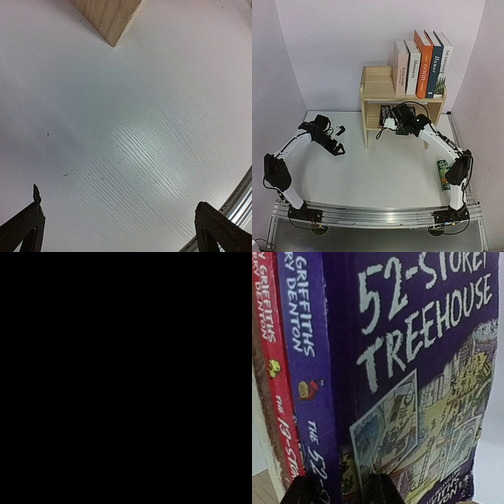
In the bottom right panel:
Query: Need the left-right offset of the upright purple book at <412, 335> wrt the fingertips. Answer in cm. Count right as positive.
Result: +2.5
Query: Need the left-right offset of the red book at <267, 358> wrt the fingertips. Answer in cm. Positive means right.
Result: -2.6
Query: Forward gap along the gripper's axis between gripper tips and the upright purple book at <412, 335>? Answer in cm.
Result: 2.3
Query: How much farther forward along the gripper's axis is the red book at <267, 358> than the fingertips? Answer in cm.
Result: 2.2
